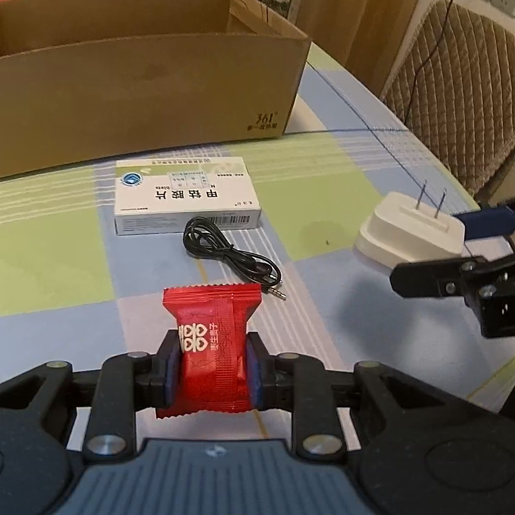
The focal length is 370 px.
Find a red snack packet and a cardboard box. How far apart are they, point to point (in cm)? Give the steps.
Red snack packet: pixel (212, 315), depth ≈ 14.8 cm
Cardboard box: pixel (94, 70), depth ≈ 27.0 cm
Gap in the image plane ≈ 20.2 cm
Depth gap = 27.0 − 14.8 = 12.2 cm
Straight-line distance = √(gap in the image plane² + depth gap²) = √(20.2² + 12.2²) = 23.6 cm
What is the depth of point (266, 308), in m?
0.276
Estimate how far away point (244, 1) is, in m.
0.404
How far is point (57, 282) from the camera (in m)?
0.264
